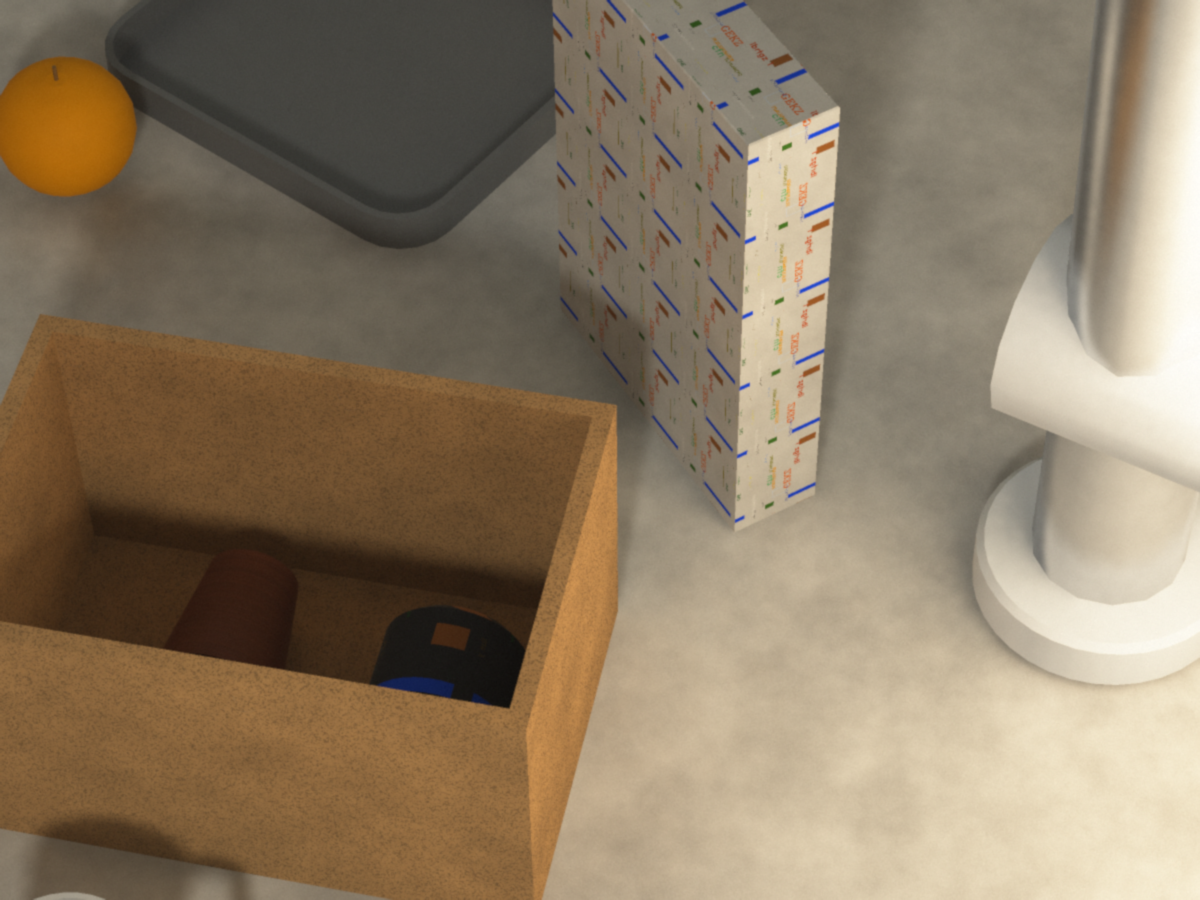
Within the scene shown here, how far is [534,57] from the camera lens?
2.043 m

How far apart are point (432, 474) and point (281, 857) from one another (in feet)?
0.689

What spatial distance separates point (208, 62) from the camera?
2.042 m

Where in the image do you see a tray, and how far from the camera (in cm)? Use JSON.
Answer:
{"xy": [351, 98], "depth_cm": 202.1}

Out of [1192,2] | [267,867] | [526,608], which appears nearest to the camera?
[1192,2]

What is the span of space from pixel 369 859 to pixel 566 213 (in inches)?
15.84

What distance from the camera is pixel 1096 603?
1.731 metres

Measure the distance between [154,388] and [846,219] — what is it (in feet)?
1.535

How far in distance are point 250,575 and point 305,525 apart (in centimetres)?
5.8

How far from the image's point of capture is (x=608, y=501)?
5.479ft

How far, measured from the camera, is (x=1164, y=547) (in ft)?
5.588

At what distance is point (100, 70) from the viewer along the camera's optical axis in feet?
6.380

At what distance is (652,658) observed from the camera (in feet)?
5.755

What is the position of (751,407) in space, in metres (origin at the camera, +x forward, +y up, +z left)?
(1.732, 0.022, -0.079)

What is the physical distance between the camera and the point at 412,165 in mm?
1984

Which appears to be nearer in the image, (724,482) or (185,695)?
(185,695)

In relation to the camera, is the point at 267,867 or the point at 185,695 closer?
the point at 185,695

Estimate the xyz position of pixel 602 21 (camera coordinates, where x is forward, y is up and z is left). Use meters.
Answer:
(1.678, 0.217, -0.001)
